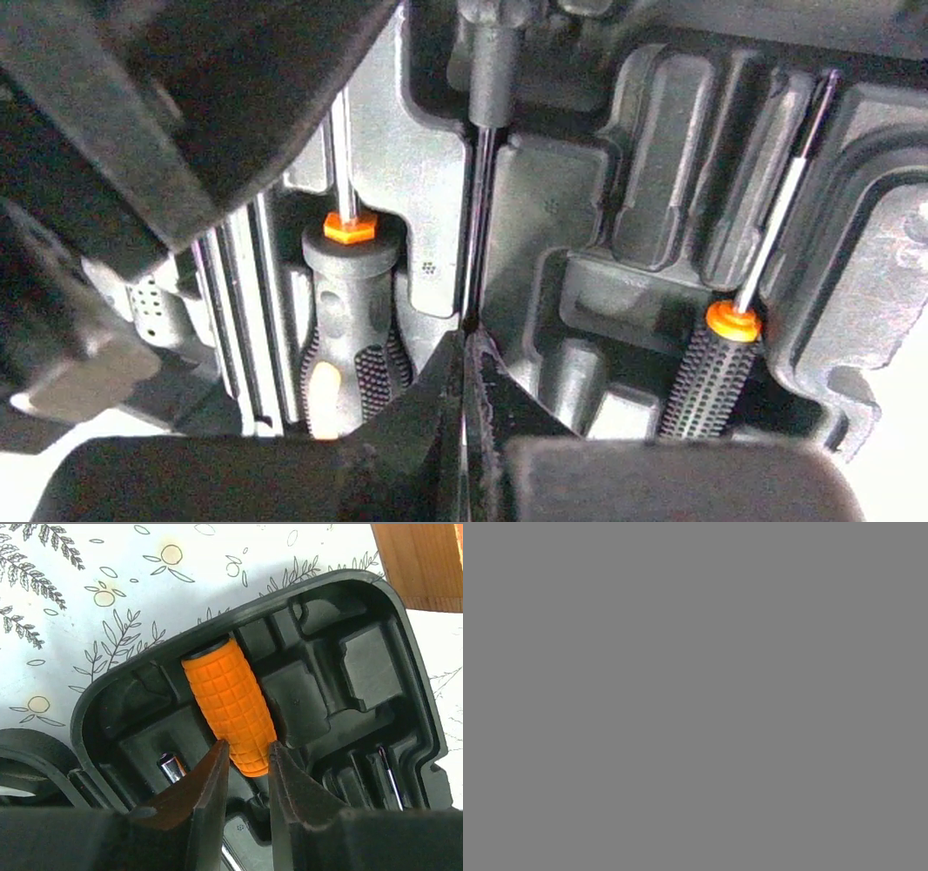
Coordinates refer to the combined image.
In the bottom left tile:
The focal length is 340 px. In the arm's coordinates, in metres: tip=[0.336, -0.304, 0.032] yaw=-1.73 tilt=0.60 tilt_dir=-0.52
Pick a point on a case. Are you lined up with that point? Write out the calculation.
Case: at (371, 661)
Going straight down, the gripper lands at: (246, 747)
Error right in the picture ≈ 0.055 m
Error up in the picture ≈ 0.036 m
Picture right, in the arm's axes = (cos(yaw), sin(yaw)) = (cos(-1.73), sin(-1.73)) = (-0.159, -0.987)
Picture up, in the arm's axes = (-sin(yaw), cos(yaw)) = (0.987, -0.159)
Move = error right × picture right + error up × picture up = 0.055 × (-0.159, -0.987) + 0.036 × (0.987, -0.159) = (0.027, -0.060) m
New position = tip + move = (0.336, -0.304) + (0.027, -0.060) = (0.363, -0.364) m
Length of the move = √(0.027² + (-0.060)²) = 0.066 m
Lined up (within 0.02 m)? 0.066 ≥ 0.02, so no
